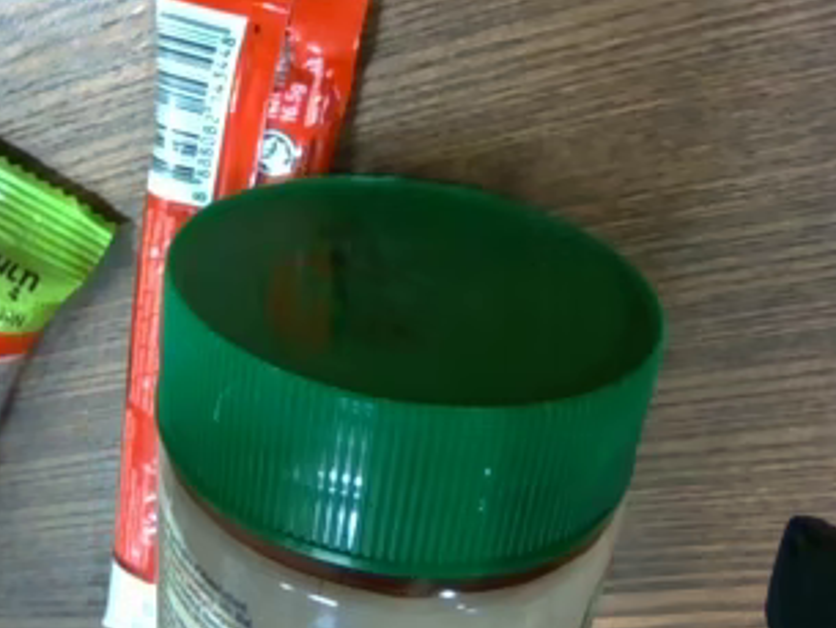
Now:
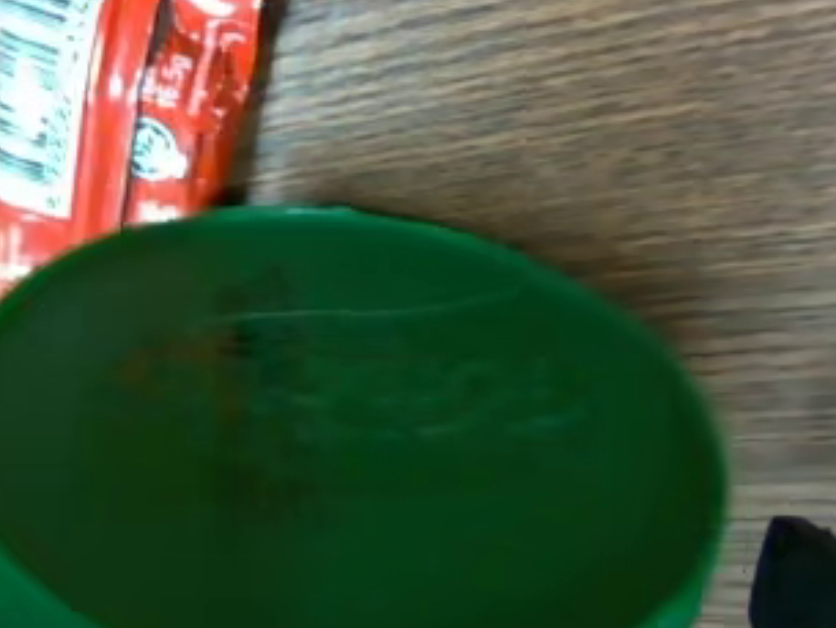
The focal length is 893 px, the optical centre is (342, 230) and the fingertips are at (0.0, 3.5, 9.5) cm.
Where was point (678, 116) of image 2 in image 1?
[653, 108]
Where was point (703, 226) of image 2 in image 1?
[674, 184]
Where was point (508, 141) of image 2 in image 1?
[535, 133]
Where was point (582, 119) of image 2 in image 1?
[587, 114]
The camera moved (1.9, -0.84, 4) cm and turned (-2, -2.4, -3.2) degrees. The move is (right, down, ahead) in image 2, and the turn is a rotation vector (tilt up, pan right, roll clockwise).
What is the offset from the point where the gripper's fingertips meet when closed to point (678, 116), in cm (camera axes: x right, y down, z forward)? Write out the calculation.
In image 1: (653, 108)
Lens distortion: small
Without the rotation = (653, 108) rotated by (2, 2.4, 3.2) degrees = (705, 93)
Shift in x = 705 − 678 = 27 px
Pixels from centre = 705 − 342 = 363 px
Depth = (focal length × move right − pixels from centre × move ahead) / shift = (893 × 1.9 − 363 × 4) / 27 = (1696.7 − 1452) / 27 = 244.7 / 27 = 9.1 cm
Right of the camera = (x − centre x) × depth / focal length = (678 − 342) × 9.1 / 893 = 3.4 cm
Down from the camera = (y − centre y) × depth / focal length = (116 − 230) × 9.1 / 893 = -1.2 cm
From the fingertips = (right, down, depth) − fingertips = (3.4, -1.2, 9.1) − (0.0, 3.5, 9.5) = (3.4, -4.7, -0.4) cm
If I closed now, would that point be between the fingertips? no
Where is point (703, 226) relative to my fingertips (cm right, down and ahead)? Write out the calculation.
In image 1: (674, 184)
Lens distortion: small
Without the rotation = (674, 184) rotated by (2, 2.4, 3.2) degrees = (721, 172)
Shift in y = 172 − 226 = -54 px
Pixels from centre = 172 − 230 = -58 px
Depth = (focal length × move down − pixels from centre × move ahead) / shift = (893 × (-0.84) − (-58) × 4) / (-54) = (-750.12 − (-232)) / (-54) = -518.12 / (-54) = 9.6 cm
Right of the camera = (x − centre x) × depth / focal length = (703 − 342) × 9.6 / 893 = 3.9 cm
Down from the camera = (y − centre y) × depth / focal length = (226 − 230) × 9.6 / 893 = 0.0 cm
From the fingertips = (right, down, depth) − fingertips = (3.9, 0.0, 9.6) − (0.0, 3.5, 9.5) = (3.9, -3.5, 0.1) cm
If I closed now, would that point be between the fingertips? no
